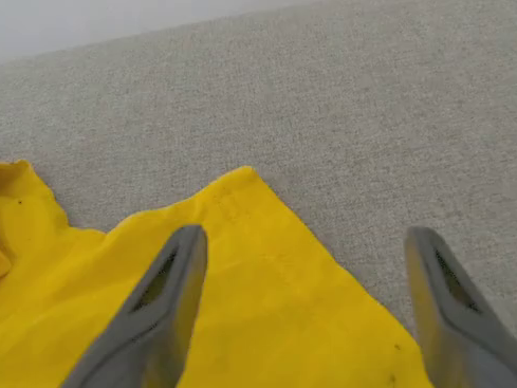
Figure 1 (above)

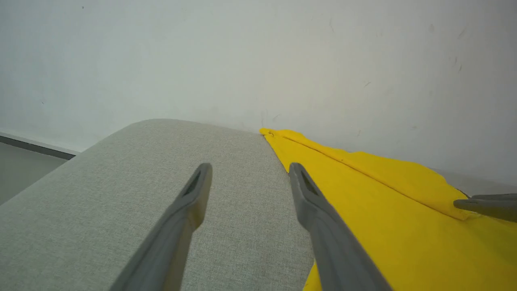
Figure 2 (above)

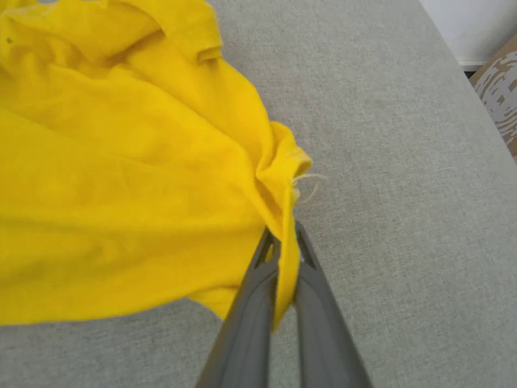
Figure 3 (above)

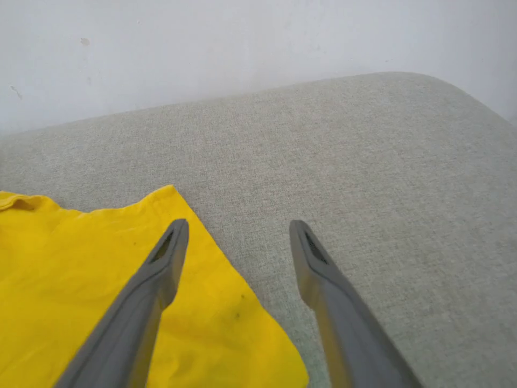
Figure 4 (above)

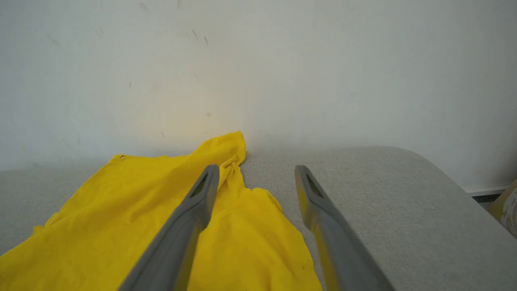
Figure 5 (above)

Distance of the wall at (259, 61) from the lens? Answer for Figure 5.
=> About 0.378 m from the camera.
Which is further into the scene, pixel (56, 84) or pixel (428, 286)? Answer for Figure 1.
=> Pixel (56, 84), I'd say.
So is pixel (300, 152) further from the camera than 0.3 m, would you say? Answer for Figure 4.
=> No
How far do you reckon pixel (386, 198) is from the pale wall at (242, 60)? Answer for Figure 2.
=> Estimated: 0.412 m.
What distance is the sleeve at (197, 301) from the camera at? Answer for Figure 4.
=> I'd estimate 0.124 m.
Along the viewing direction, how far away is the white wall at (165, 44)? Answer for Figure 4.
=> I'd estimate 0.328 m.
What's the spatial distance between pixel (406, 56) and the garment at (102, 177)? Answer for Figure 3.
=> Somewhere around 0.237 m.
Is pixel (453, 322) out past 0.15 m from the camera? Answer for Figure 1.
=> No
